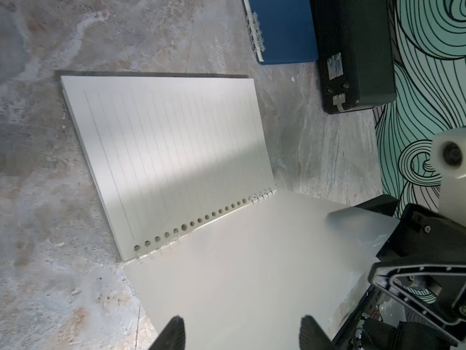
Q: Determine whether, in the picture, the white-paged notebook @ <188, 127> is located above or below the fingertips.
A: above
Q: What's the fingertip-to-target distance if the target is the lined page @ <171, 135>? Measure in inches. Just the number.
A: 7.4
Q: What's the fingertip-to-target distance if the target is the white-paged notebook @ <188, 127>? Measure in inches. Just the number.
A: 7.8
